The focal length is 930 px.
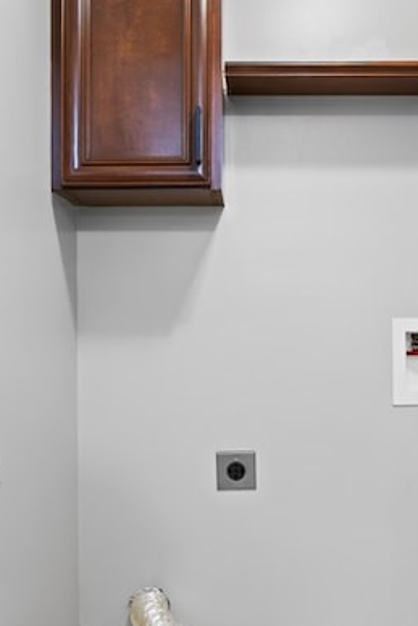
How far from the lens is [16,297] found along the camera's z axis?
2030 mm

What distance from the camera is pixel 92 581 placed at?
8.89ft

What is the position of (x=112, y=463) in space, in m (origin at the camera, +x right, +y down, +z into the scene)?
(-0.29, 0.45, 2.74)

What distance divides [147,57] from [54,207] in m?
0.44

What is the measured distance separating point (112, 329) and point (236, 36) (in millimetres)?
913

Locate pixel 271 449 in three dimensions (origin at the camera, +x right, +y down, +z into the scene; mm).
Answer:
(187, 407, 2736)

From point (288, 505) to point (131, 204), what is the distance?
98cm

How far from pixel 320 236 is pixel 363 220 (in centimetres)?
13

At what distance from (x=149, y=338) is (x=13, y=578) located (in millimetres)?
982

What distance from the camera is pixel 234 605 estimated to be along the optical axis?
2.71 m

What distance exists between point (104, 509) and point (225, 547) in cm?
38

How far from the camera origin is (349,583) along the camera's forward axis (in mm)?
2710

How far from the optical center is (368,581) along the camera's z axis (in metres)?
2.71

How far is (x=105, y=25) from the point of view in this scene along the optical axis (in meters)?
2.45

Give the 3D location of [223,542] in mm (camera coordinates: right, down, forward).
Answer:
(43, 687, 2719)

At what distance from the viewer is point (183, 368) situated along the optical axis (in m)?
2.75

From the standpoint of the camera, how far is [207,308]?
2752 millimetres

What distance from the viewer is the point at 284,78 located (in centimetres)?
255
